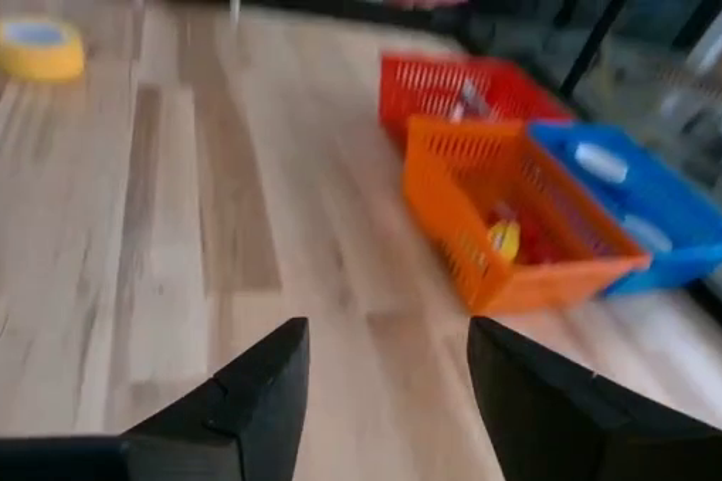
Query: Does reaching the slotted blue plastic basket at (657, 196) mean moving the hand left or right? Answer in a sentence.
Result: I'm going with right.
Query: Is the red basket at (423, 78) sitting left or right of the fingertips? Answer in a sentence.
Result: The answer is right.
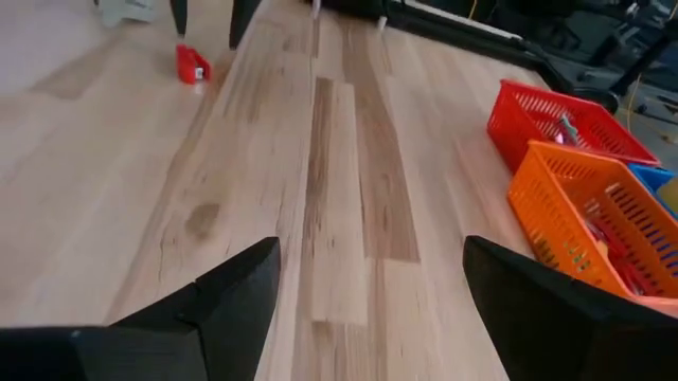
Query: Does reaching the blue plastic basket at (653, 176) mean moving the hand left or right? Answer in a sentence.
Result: I'm going with right.
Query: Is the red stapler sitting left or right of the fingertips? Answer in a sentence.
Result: The answer is left.
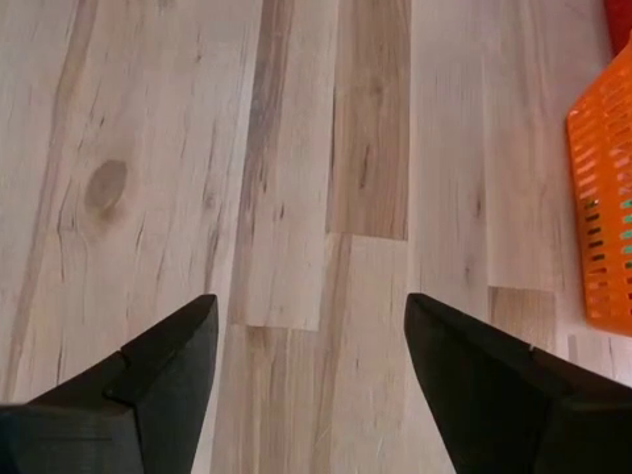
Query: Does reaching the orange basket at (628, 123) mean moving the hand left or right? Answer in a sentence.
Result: I'm going with right.
